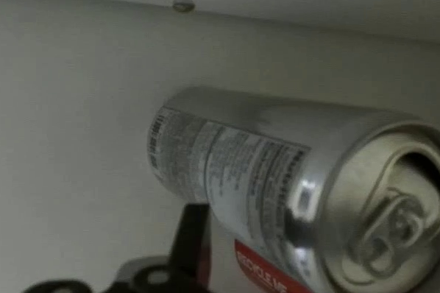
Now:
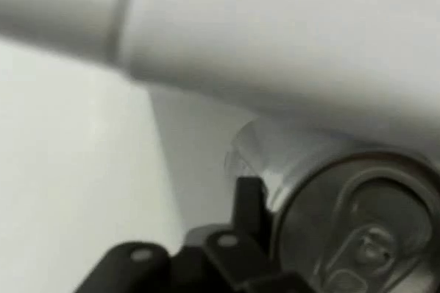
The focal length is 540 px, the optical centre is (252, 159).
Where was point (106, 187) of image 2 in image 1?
out of view
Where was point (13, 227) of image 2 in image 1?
out of view
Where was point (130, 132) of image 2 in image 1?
out of view
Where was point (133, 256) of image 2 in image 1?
on the gripper
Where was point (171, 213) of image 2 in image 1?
out of view
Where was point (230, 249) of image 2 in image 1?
on the gripper
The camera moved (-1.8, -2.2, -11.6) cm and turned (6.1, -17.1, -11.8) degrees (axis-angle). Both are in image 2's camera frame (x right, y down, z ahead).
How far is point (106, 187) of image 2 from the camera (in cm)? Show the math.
Same point in image 1: out of view, so can't triangulate
Depth by eye ≈ 36.9 cm
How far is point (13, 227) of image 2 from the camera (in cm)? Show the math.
Same point in image 1: out of view, so can't triangulate
Depth by eye ≈ 36.5 cm
